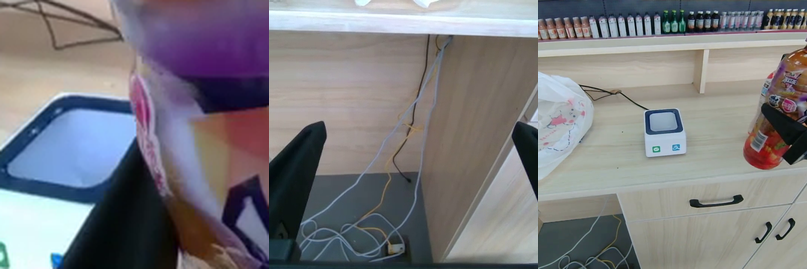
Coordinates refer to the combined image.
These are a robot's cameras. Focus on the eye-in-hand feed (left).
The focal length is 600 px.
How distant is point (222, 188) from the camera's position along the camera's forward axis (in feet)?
0.253

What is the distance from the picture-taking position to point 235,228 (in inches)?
3.14

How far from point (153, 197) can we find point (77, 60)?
0.562 metres

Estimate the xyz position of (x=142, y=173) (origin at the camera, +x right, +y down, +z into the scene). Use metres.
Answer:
(0.002, 0.007, 0.105)

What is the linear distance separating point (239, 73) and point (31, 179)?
0.921 ft

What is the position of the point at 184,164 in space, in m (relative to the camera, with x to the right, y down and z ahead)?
(0.007, 0.004, 0.080)

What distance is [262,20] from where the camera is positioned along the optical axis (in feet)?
0.203

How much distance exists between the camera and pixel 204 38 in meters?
0.067

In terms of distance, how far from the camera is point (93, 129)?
36.5 centimetres

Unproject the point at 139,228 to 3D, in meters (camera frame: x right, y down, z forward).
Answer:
(0.001, 0.015, 0.095)

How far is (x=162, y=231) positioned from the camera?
0.311 feet

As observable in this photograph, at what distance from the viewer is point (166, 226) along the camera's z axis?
0.097m

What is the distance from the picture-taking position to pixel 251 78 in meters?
0.066

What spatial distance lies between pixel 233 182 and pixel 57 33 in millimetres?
677

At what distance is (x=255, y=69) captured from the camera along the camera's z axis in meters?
0.065
